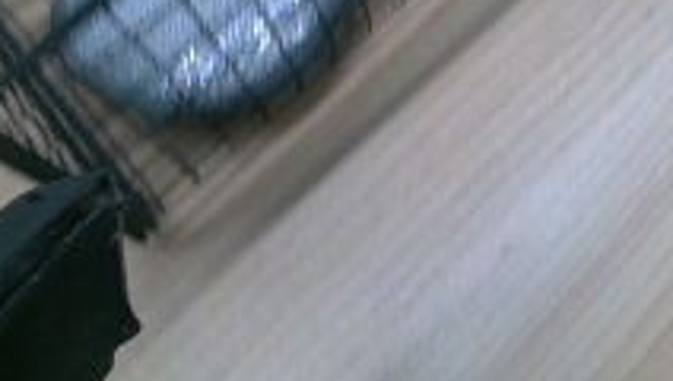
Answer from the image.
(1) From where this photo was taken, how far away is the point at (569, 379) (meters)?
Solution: 0.164 meters
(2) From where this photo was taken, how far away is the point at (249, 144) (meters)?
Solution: 0.207 meters
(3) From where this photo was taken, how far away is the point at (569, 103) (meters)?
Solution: 0.187 meters
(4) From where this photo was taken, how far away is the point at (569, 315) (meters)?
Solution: 0.169 meters
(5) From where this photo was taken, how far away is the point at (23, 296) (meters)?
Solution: 0.069 meters
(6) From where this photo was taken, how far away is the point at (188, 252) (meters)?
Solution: 0.200 meters
